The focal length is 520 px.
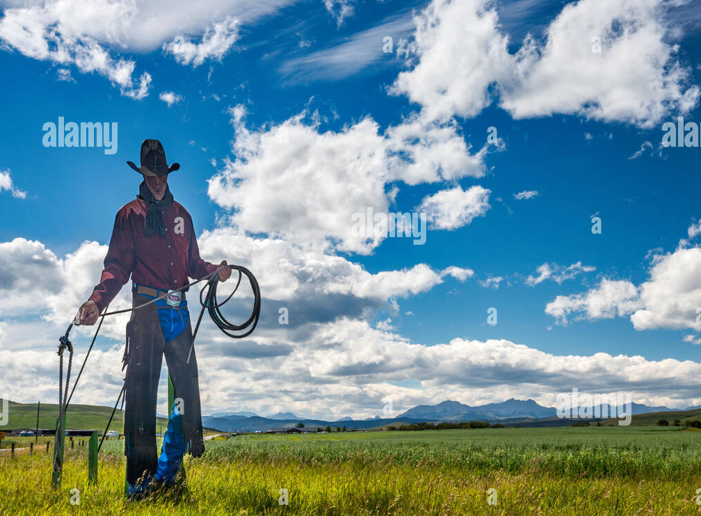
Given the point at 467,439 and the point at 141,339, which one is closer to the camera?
the point at 141,339

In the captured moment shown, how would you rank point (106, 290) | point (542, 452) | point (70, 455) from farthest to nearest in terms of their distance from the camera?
point (542, 452), point (70, 455), point (106, 290)

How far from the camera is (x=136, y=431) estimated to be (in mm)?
7924

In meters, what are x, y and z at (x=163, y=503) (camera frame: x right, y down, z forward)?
(-2.54, 3.37, 7.39)

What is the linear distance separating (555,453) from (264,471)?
1391 centimetres

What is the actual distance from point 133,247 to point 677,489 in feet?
39.8

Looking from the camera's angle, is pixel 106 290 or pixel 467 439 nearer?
pixel 106 290

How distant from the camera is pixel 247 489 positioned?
317 inches

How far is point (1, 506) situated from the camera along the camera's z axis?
7.10 metres

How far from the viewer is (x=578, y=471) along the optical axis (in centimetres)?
1605

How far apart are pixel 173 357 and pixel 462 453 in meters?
15.7

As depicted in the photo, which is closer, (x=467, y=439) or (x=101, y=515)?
(x=101, y=515)

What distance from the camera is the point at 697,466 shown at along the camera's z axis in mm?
16037

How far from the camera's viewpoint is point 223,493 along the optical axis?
812 cm

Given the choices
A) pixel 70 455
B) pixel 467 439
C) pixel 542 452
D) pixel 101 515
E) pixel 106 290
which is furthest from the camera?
pixel 467 439

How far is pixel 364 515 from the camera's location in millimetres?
6900

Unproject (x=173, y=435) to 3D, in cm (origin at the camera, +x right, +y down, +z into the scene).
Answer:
(-265, 268, 811)

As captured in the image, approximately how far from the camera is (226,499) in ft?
25.4

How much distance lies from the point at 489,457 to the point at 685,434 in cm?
5002

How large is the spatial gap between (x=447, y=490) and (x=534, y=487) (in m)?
2.18

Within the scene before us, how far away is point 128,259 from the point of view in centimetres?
826

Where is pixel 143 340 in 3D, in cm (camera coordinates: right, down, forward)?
(-304, 122, 799)

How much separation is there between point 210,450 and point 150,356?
17833mm
